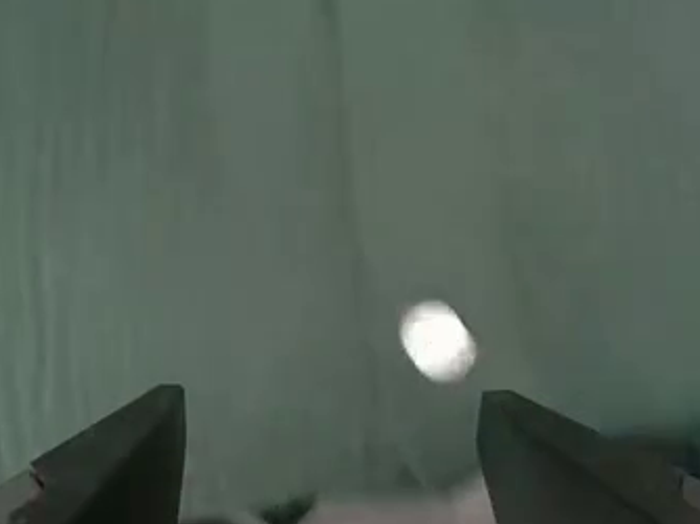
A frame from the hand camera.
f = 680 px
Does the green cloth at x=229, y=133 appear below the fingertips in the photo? No.
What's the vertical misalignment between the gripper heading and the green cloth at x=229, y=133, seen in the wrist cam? For the arm to point straight at the green cloth at x=229, y=133, its up/down shift in the gripper's own frame is 1.3 in up.
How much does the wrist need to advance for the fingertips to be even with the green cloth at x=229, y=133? The axial distance from the jaws to the green cloth at x=229, y=133 is 4.1 in.
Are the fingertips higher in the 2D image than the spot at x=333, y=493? Yes.
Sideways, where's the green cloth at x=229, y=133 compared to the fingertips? For the fingers to line up with the green cloth at x=229, y=133, the hand should shift 0.9 in to the left.
